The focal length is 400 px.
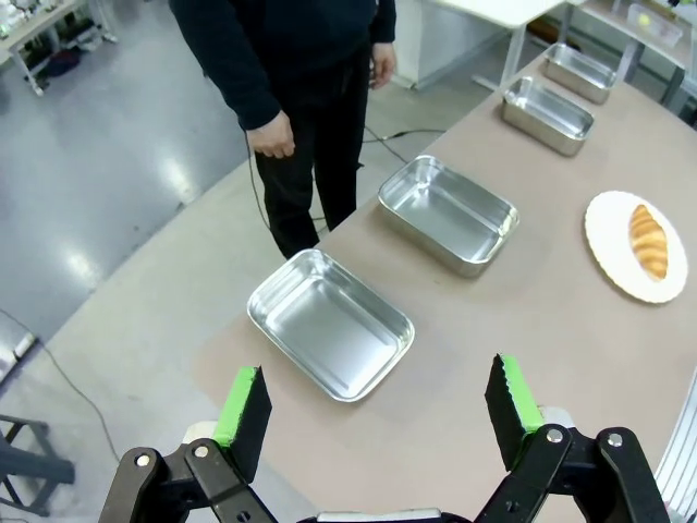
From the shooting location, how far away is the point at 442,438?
43.1 cm

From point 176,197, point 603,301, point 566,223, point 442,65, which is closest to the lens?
point 603,301

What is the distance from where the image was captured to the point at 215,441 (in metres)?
0.096

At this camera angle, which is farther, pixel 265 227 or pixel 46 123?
pixel 46 123

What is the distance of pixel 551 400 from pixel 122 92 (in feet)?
10.327

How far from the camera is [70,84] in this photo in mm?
2650

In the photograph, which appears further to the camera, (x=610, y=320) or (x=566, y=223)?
(x=566, y=223)

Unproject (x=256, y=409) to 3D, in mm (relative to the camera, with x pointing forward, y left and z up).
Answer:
(121, 30, -46)

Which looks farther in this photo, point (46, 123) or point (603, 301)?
point (46, 123)

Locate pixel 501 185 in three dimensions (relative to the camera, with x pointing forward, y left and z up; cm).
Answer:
(62.4, -25.8, 13.7)

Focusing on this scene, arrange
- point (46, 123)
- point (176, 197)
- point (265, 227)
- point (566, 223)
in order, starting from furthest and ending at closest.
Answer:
point (46, 123) → point (176, 197) → point (265, 227) → point (566, 223)

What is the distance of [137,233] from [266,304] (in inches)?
61.62

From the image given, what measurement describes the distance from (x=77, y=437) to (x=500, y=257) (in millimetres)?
1653

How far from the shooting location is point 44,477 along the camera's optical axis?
1.021m

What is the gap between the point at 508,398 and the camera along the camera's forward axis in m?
0.112

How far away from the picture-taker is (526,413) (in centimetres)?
10.0

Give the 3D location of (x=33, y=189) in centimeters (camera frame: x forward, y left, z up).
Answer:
(198.1, 208.4, 51.7)

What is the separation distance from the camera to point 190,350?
1439mm

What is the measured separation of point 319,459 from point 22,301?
6.668 feet

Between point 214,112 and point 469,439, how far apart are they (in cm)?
228.0

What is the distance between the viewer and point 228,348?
50.0 centimetres

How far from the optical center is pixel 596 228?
55.9 cm

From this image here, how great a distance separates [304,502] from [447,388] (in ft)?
2.899
